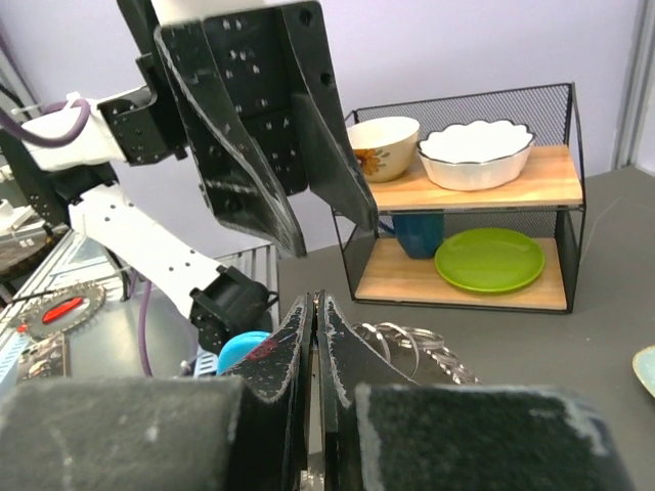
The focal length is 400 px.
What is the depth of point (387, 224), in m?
0.670
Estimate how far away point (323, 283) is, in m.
0.679
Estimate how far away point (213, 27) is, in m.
0.191
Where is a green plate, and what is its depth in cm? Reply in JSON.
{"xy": [481, 260], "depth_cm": 59.8}
